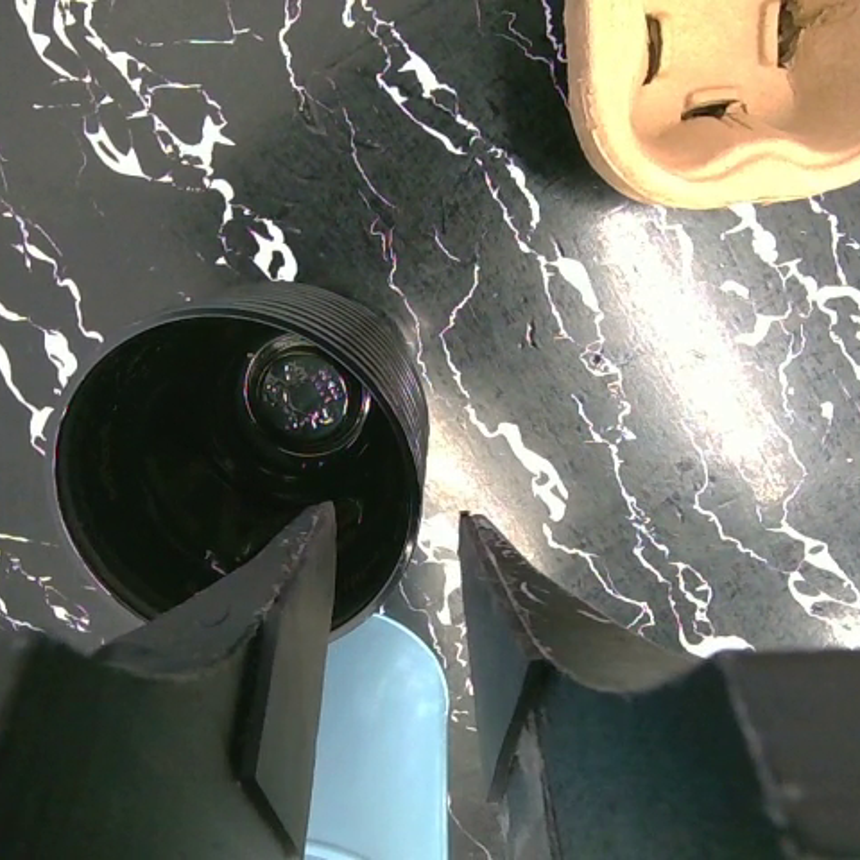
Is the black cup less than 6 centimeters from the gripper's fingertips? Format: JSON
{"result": false}
